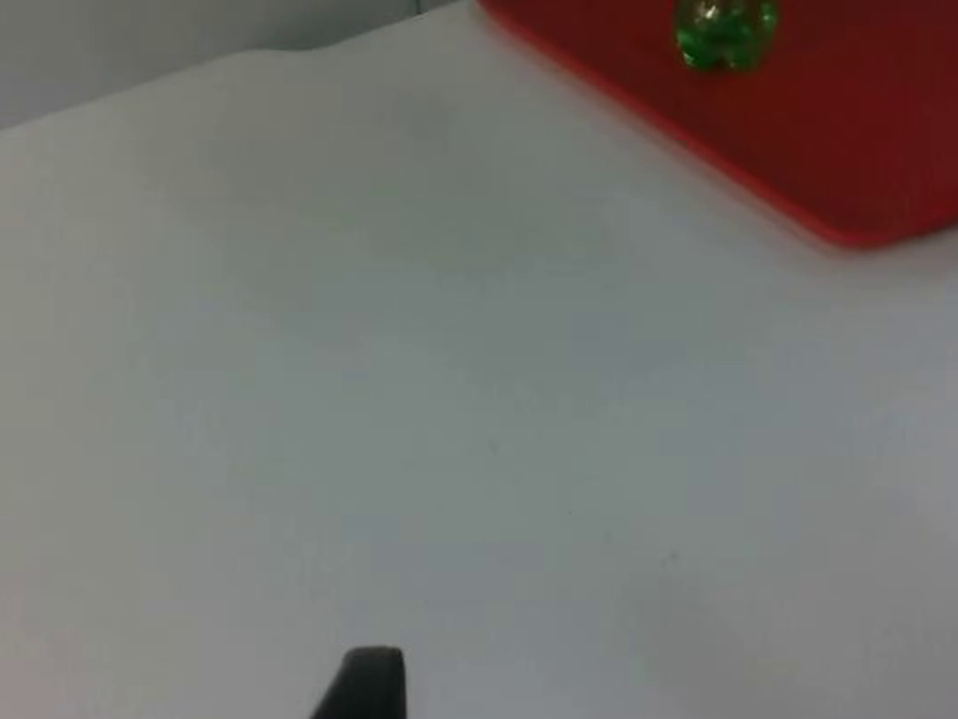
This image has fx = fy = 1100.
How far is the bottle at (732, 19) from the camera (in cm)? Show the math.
Actual size ~ 6.0 cm
Opposite edges: (673, 19), (777, 19)
Size in pixels = 777 - 673 = 104 px
Depth = focal length * actual size / size in pixels = 1100 * 6.0 / 104 = 63.5 cm
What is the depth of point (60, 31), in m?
0.68
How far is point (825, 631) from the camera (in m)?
0.43
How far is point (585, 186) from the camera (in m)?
0.62
